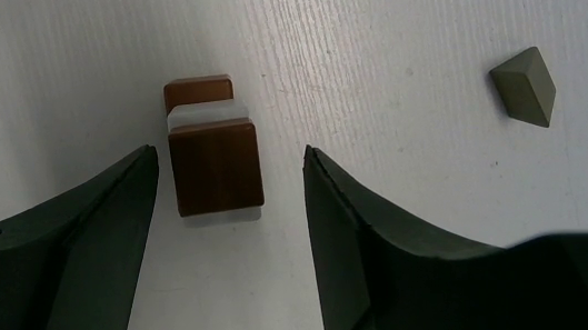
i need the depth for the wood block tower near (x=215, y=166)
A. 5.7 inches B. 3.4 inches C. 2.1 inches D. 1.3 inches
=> A
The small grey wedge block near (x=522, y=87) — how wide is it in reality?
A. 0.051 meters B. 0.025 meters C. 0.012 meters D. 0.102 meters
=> B
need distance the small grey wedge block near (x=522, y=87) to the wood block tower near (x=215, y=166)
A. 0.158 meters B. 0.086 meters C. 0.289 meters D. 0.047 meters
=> A
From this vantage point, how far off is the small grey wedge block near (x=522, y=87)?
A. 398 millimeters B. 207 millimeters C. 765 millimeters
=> B
